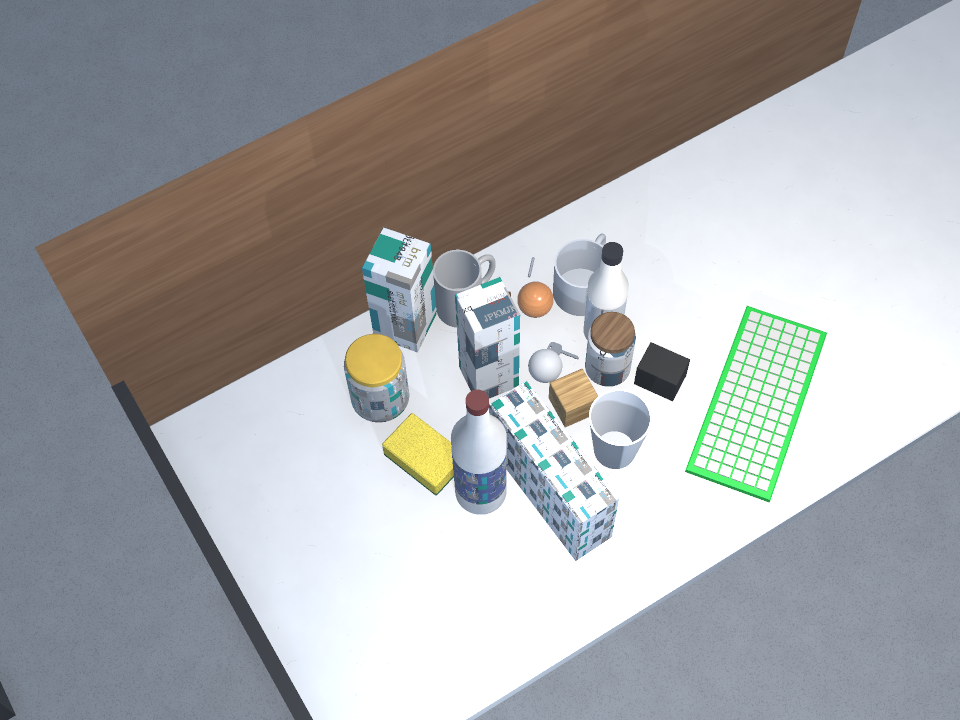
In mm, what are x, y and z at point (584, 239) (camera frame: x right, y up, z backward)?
(162, 187, -2136)

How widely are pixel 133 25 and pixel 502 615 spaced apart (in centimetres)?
216.7

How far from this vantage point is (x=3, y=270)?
3.158 metres

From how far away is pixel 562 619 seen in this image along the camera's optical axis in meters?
1.941

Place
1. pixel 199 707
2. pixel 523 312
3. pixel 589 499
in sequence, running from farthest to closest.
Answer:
pixel 199 707 > pixel 523 312 > pixel 589 499

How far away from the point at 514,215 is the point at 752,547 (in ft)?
2.729

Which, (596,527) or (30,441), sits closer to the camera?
(596,527)

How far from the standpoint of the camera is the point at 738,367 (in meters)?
2.105

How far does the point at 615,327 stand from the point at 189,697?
4.052ft

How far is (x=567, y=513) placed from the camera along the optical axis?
6.170ft

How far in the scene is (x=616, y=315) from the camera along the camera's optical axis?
6.670 ft

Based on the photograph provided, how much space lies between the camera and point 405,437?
6.681 feet

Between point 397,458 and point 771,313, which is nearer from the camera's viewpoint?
point 397,458

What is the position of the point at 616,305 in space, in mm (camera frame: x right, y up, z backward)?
(201, 80, -2036)

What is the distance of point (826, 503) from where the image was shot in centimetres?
285.8

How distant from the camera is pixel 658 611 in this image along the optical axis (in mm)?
2755

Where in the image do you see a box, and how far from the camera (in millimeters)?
[661,371], 2061 millimeters

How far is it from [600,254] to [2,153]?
5.914ft

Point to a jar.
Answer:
(610, 349)
